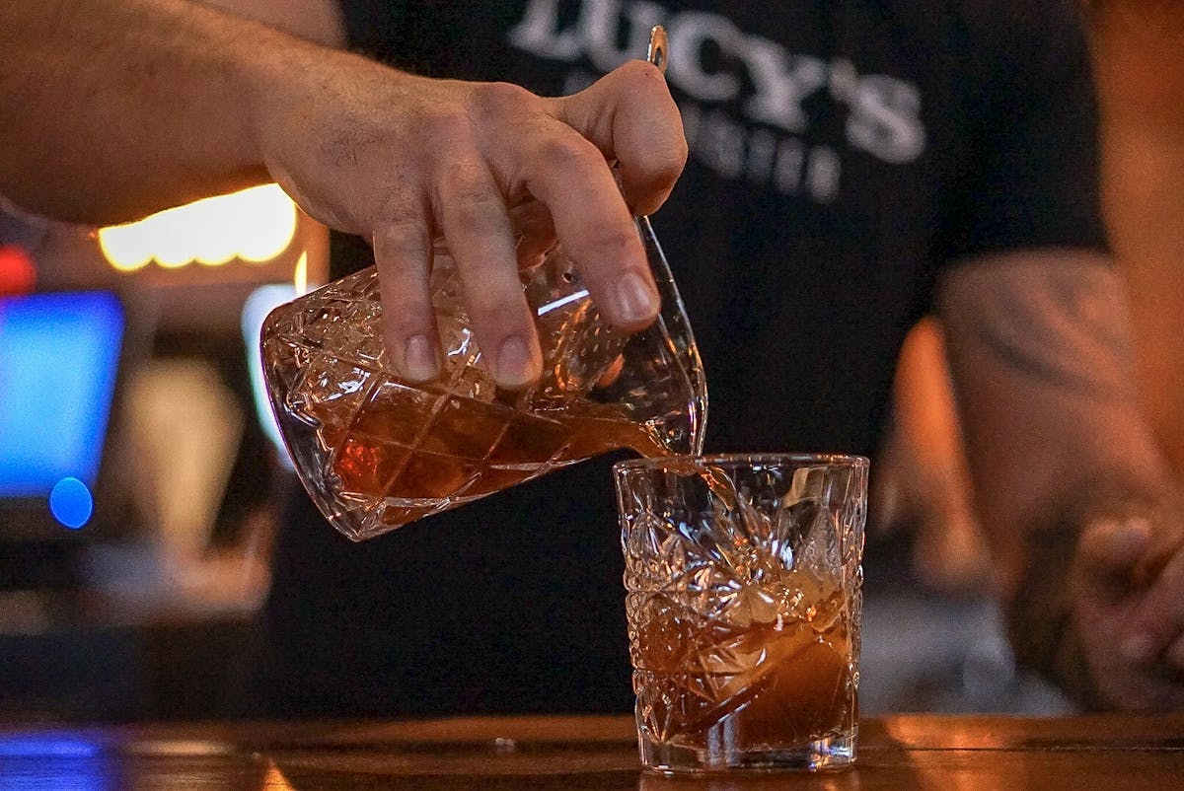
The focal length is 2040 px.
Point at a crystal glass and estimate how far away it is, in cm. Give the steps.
Pixel: (463, 412)
Edges: (278, 419), (701, 366)
Apparent span = √((701 − 278)² + (419 − 366)²) = 426 px
Real span ≈ 14.3 cm
Distance from the camera = focal length × real span / apparent span = 2040 × 14.3 / 426 = 68.5 cm
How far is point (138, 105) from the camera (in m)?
0.815
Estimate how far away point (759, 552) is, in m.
0.647
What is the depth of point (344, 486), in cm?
70.1
